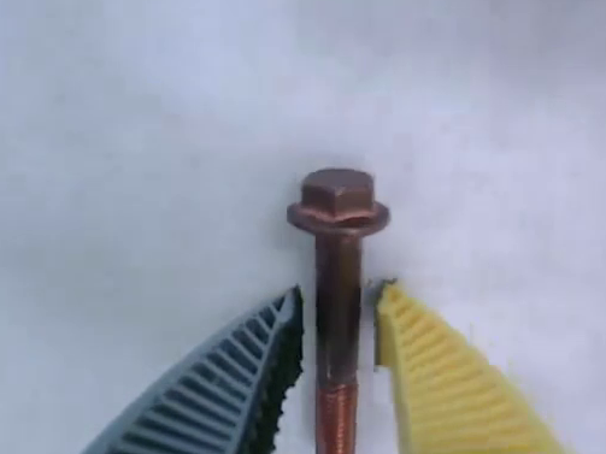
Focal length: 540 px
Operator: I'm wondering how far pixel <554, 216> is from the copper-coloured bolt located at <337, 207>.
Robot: Around 5.9 cm.
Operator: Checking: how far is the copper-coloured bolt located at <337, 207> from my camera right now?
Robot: Around 11.4 cm.
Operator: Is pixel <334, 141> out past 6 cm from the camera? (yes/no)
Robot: Yes.
